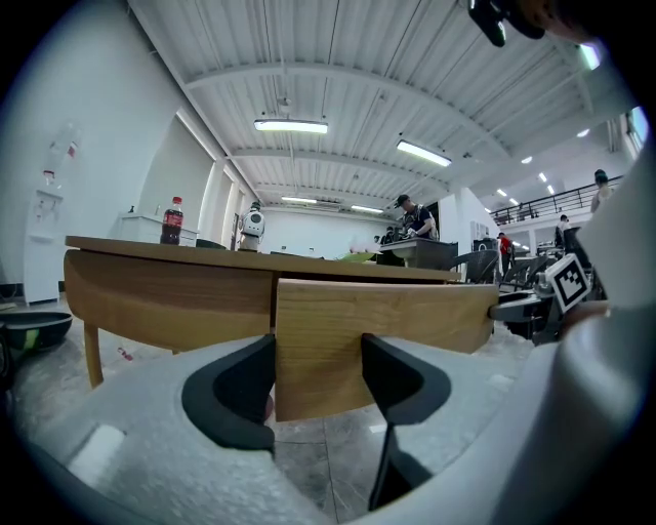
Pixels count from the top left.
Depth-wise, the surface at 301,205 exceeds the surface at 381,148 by 2.97 m.
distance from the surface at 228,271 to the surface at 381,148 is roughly 3.72 m
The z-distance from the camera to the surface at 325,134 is 2.53 m.
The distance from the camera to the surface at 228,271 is 0.14 m.
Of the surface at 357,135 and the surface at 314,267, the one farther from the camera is the surface at 357,135.
